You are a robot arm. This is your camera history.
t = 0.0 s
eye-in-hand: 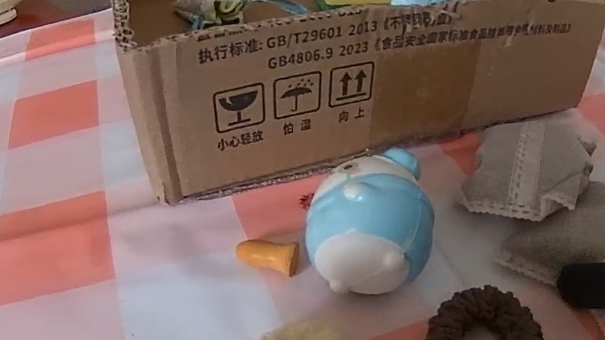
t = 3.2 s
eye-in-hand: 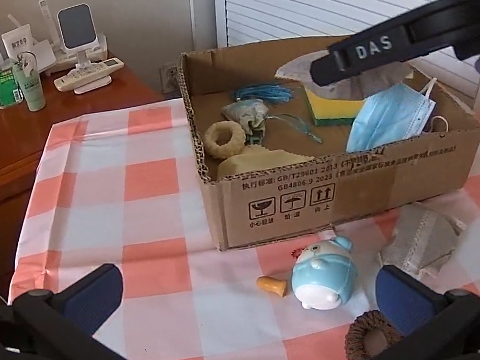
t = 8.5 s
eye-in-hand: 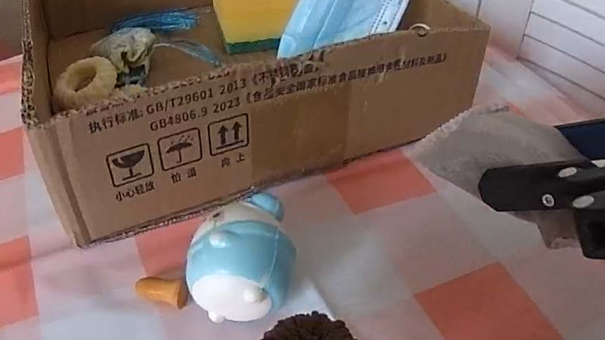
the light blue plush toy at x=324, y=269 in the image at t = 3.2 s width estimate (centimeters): 4.5
